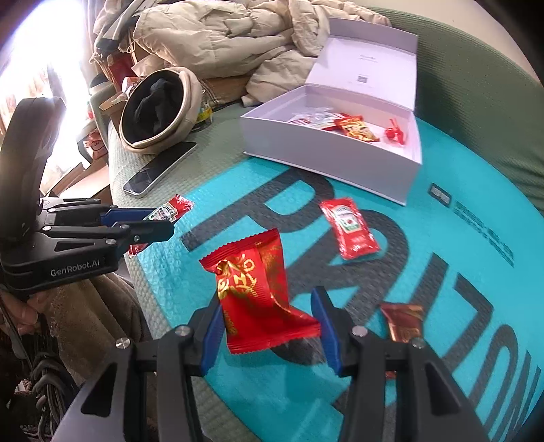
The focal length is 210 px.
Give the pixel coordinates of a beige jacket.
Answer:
(221, 30)

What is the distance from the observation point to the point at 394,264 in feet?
0.553

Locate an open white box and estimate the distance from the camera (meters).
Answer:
[326,159], 0.225 meters

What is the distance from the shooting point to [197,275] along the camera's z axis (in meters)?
0.179

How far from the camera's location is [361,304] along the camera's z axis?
152mm

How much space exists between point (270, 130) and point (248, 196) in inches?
3.42

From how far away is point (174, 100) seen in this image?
30.7 centimetres

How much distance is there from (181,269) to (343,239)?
0.506 ft

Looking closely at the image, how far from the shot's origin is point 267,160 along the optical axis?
0.906 feet

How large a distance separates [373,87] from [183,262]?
1.422ft

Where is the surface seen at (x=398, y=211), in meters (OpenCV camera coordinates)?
(0.145, -0.026, 0.205)

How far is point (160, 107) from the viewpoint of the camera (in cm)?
29.8

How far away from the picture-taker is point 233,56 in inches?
13.77

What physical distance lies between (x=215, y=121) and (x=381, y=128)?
0.346 m

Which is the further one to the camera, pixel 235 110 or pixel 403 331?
pixel 235 110

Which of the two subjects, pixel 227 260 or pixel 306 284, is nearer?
pixel 227 260

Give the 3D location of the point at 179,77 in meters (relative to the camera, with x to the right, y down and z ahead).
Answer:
(-0.170, -0.293, 0.282)

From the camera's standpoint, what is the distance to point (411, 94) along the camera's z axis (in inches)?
10.53
